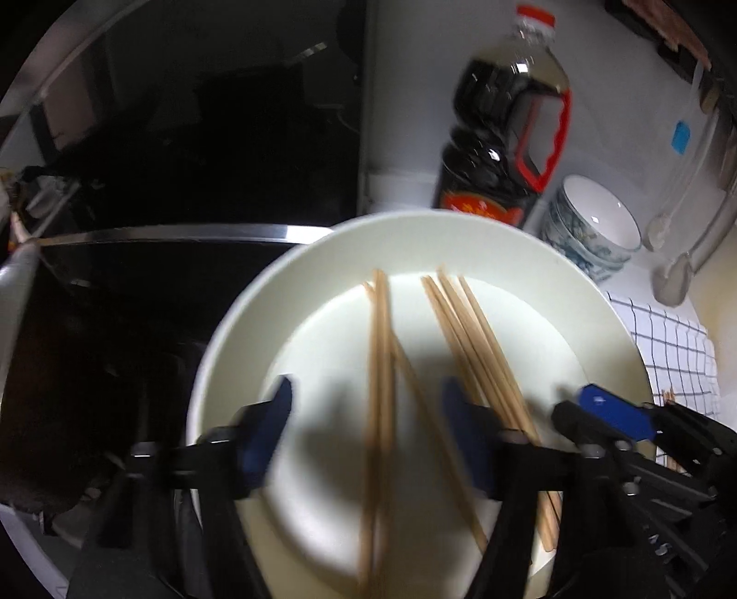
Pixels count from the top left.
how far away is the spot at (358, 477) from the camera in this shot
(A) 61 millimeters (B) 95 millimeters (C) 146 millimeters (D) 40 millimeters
(C) 146 millimeters
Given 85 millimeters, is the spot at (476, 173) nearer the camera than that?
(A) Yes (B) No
(B) No
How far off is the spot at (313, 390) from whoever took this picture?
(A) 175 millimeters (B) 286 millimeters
(A) 175 millimeters
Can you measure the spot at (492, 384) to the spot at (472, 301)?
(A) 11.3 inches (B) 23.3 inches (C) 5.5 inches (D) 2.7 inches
(D) 2.7 inches
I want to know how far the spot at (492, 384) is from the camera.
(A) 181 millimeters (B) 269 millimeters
(A) 181 millimeters
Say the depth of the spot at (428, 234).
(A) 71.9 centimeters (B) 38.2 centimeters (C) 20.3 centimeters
(C) 20.3 centimeters
